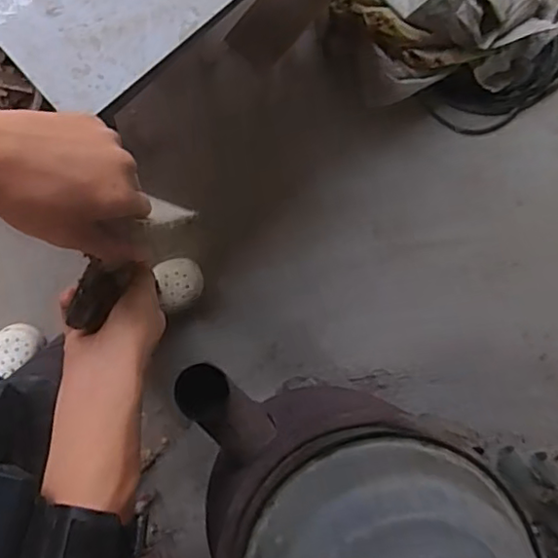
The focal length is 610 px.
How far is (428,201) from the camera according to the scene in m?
1.58

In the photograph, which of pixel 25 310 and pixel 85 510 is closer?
pixel 85 510

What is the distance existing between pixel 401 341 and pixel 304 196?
42.4 cm

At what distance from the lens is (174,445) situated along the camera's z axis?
1497 mm

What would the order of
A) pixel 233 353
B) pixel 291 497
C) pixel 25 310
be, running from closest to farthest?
pixel 291 497, pixel 25 310, pixel 233 353

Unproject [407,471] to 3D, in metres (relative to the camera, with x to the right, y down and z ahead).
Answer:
(0.167, 0.257, 0.923)

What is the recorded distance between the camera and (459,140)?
1.66 m

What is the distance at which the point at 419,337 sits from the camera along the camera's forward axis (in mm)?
1554

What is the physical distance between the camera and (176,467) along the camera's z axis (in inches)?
59.54

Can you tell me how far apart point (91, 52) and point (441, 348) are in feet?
3.51

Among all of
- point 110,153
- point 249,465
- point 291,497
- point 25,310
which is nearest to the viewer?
point 110,153

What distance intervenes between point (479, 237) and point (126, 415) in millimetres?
1313

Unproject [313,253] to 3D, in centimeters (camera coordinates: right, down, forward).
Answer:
(7.9, -7.1, 160.5)

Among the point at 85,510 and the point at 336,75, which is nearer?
the point at 85,510

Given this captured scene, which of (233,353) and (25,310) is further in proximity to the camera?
(233,353)

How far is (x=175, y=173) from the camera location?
5.180 feet

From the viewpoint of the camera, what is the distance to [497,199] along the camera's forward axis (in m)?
1.67

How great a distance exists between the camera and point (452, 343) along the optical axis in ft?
5.09

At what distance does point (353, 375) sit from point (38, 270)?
2.626 feet

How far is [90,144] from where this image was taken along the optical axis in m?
0.34

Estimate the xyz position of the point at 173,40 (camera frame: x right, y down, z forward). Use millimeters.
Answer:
(-165, -377, 909)

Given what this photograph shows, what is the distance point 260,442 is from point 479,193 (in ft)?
3.17

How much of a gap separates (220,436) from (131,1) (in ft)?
2.36
